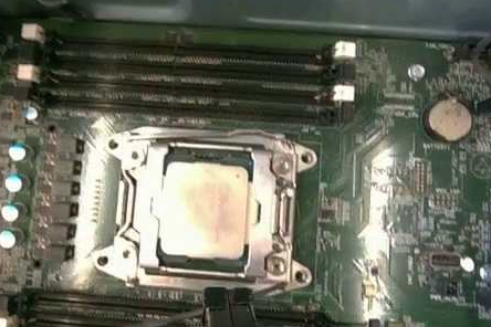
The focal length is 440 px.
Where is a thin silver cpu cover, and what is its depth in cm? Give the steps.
Pixel: (206, 144)
Edge pixels: (196, 289), (206, 130)
Size in pixels = sqrt((206 - 196)^2 + (289 - 130)^2) = 159 px
Actual size ≈ 7.5 cm
Depth = focal length * actual size / size in pixels = 440 * 7.5 / 159 = 20.8 cm
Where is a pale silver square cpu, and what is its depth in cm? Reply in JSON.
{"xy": [204, 203], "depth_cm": 20.3}
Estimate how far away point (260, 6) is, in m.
0.199
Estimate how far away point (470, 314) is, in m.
0.201
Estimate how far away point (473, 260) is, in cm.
20.4
